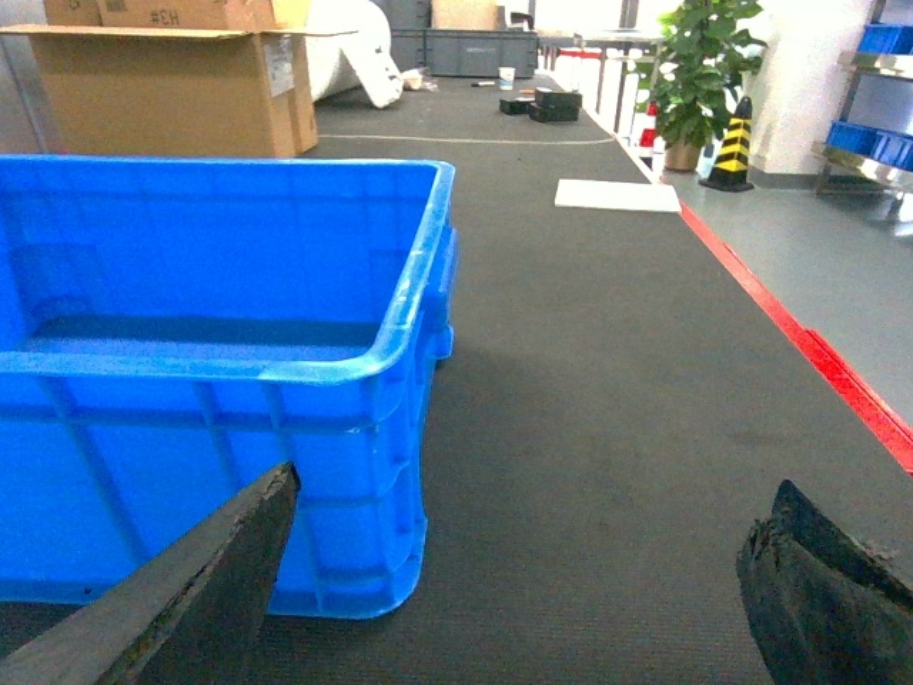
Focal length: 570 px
Looking at the image, how far left or right of the fingertips is the box at 187,430 (m)? Return JSON. Positive means right.

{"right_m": -0.128}

How far must the jaws travel forward to reach the level of the box at 187,430 (m)? Return JSON.

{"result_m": 0.112}

